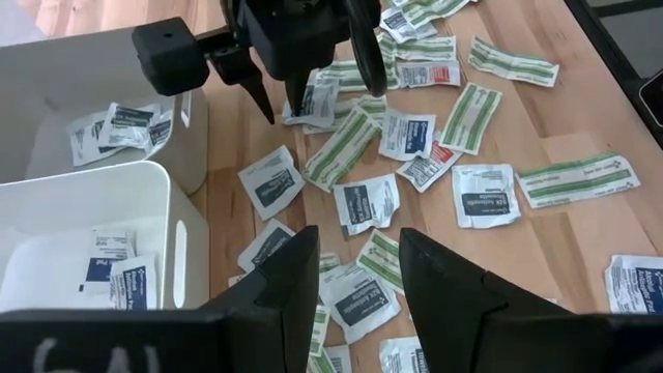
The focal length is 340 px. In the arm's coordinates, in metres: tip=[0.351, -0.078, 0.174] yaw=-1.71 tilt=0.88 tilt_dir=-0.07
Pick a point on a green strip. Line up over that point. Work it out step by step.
Green strip: pixel (587, 184)
Where the gripper would land: (365, 324)
Gap right in the picture ≈ 0.191 m
Gap up in the picture ≈ 0.106 m
Picture right, in the arm's axes = (cos(yaw), sin(yaw)) = (cos(-1.71), sin(-1.71)) = (-0.139, -0.990)
Picture up, in the arm's axes = (-sin(yaw), cos(yaw)) = (0.990, -0.139)
Move = gap right × picture right + gap up × picture up = 0.191 × (-0.139, -0.990) + 0.106 × (0.990, -0.139) = (0.078, -0.204) m
Goal = tip + move = (0.351, -0.078) + (0.078, -0.204) = (0.429, -0.282) m
Length of the move = √(0.078² + (-0.204)²) = 0.218 m
Lined up to begin with (within 0.02 m)? 0.218 ≥ 0.02, so no
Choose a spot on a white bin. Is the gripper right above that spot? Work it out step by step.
White bin: pixel (122, 196)
Where the gripper would land: (365, 324)
Gap right in the picture ≈ -0.185 m
Gap up in the picture ≈ 0.088 m
Picture right, in the arm's axes = (cos(yaw), sin(yaw)) = (cos(-1.71), sin(-1.71)) = (-0.139, -0.990)
Picture up, in the arm's axes = (-sin(yaw), cos(yaw)) = (0.990, -0.139)
Move = gap right × picture right + gap up × picture up = -0.185 × (-0.139, -0.990) + 0.088 × (0.990, -0.139) = (0.113, 0.171) m
Goal = tip + move = (0.351, -0.078) + (0.113, 0.171) = (0.464, 0.093) m
Length of the move = √(0.113² + 0.171²) = 0.205 m
Lined up (within 0.02 m)? 0.205 ≥ 0.02, so no
